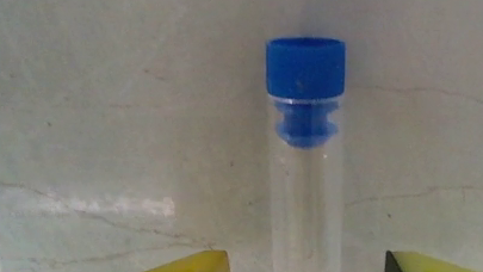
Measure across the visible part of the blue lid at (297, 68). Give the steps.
Actual span ≈ 1.5 cm
Edges: (266, 68), (344, 68)
Span in the image = 344 − 266 = 78 px
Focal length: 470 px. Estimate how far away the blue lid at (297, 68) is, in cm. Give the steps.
Depth = focal length × actual span / span in the image = 470 × 1.5 / 78 = 9.0 cm
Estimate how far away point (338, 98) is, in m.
0.094
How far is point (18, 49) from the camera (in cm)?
9.8
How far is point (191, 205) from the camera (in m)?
0.107
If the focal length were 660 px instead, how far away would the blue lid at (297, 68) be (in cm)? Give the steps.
Depth = focal length × actual span / span in the image = 660 × 1.5 / 78 = 12.7 cm
